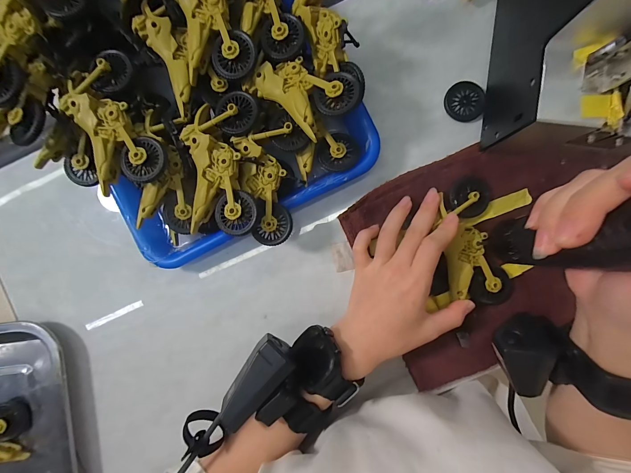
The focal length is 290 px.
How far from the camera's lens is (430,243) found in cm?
23.9

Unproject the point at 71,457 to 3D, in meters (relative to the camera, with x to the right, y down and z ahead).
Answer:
(-0.236, 0.213, 0.279)

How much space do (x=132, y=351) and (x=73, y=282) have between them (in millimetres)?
97

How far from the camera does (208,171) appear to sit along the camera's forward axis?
243 mm

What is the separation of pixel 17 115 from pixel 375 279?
1.045 ft

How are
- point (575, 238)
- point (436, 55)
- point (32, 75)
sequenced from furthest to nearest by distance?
point (436, 55)
point (32, 75)
point (575, 238)

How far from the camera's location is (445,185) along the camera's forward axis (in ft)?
0.903

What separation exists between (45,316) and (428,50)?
47.5 centimetres

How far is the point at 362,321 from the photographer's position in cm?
24.8

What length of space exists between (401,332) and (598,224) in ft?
0.490

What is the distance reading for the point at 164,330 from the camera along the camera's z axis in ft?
0.987

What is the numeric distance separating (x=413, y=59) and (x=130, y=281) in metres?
0.368

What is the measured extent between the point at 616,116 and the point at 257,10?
0.917ft

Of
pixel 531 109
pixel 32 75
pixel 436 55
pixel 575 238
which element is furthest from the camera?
pixel 436 55

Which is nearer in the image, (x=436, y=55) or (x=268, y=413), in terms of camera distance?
(x=268, y=413)

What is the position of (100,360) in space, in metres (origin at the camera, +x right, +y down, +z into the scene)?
(-0.224, 0.129, 0.301)

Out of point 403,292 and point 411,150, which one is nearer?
point 403,292

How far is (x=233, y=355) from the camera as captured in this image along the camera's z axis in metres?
0.296

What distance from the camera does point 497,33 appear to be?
27.3 cm

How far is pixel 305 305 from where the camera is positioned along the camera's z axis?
297mm

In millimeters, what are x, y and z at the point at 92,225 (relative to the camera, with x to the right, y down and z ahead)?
(-236, -12, 305)

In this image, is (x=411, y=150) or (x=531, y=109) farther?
(x=411, y=150)

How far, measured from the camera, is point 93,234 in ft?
0.995
